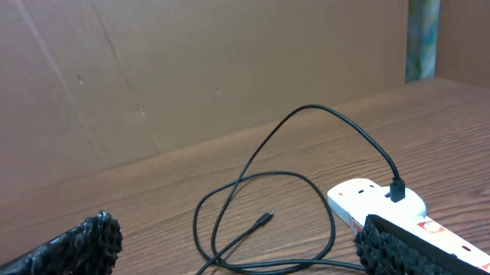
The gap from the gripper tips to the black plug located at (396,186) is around 22.9 cm.
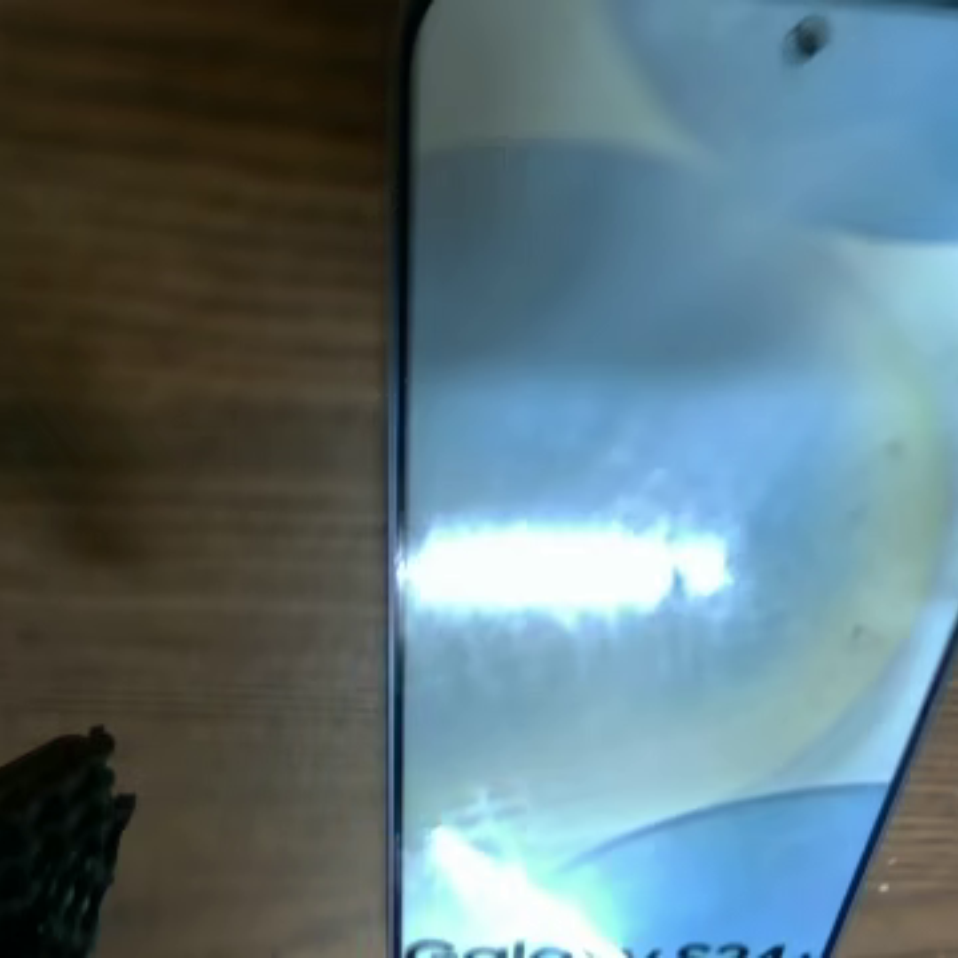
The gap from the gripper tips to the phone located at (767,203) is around 6.8 cm.
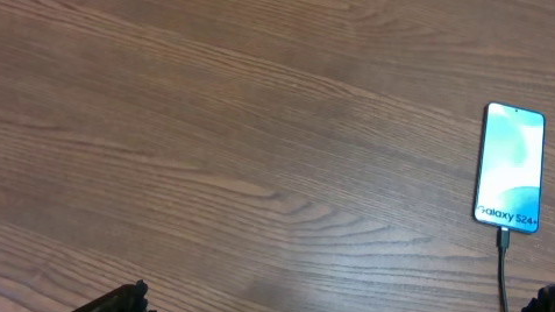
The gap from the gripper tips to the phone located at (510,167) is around 42.5 cm.
